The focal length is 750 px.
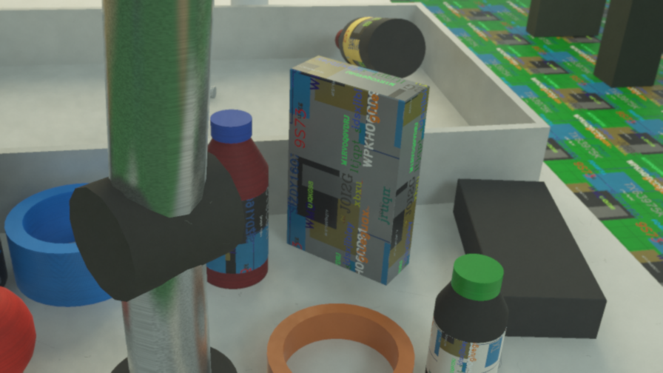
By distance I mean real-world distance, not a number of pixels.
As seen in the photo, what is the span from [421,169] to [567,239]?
149 mm

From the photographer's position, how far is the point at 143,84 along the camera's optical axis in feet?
1.033

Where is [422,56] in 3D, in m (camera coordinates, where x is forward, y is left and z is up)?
(0.753, -0.092, 0.131)

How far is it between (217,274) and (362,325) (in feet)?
0.408

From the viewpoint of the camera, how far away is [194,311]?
1.306ft

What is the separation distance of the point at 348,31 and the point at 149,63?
1.795 ft

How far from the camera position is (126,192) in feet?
1.148

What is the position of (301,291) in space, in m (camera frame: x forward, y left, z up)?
(0.578, 0.023, -0.081)

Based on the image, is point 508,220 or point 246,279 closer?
point 246,279

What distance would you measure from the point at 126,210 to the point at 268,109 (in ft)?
1.734

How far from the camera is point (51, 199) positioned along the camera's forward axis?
0.593 metres

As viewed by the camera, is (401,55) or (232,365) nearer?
(232,365)

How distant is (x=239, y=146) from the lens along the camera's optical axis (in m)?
0.531

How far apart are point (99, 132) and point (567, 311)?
515 millimetres

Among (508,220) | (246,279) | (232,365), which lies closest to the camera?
(232,365)

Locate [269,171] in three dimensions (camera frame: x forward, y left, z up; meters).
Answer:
(0.650, 0.054, 0.013)

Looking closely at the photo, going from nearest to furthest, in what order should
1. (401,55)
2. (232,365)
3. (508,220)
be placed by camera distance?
(232,365), (508,220), (401,55)

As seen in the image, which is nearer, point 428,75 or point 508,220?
point 508,220

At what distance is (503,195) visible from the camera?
2.126 ft

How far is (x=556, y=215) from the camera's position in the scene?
62.3cm

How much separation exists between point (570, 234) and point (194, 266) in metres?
0.340

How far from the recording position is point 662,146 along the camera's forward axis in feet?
8.628

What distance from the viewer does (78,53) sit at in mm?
957
